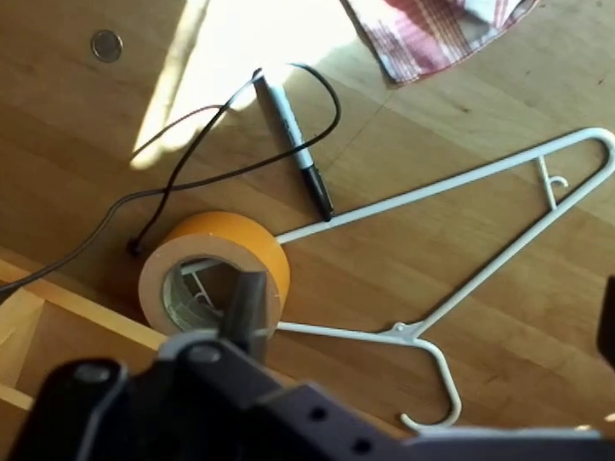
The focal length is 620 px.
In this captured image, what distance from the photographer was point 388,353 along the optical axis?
0.575 metres

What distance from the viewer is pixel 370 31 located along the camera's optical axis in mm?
454

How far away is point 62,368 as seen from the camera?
11.1 centimetres

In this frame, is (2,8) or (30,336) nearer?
(30,336)

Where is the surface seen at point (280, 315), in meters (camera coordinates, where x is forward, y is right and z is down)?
(0.522, -0.023, 0.071)

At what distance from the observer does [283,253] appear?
53.6 centimetres

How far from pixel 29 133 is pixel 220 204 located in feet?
0.562

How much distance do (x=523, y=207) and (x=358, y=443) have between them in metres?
0.451

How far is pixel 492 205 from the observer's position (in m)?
0.504

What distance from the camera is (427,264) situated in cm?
53.3

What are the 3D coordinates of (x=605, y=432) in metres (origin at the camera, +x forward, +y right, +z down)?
(0.585, 0.279, 0.190)

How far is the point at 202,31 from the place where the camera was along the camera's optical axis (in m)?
0.475

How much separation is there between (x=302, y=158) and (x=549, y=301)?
24.6 centimetres

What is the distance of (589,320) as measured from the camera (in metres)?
0.537

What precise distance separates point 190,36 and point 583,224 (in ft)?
1.131

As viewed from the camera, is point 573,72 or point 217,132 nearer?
point 573,72

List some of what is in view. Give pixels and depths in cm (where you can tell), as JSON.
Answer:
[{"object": "white hanger", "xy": [470, 173]}, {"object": "orange tape roll", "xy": [261, 250], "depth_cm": 50.0}, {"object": "black marker", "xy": [286, 121], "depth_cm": 48.9}]

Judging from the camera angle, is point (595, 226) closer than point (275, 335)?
Yes
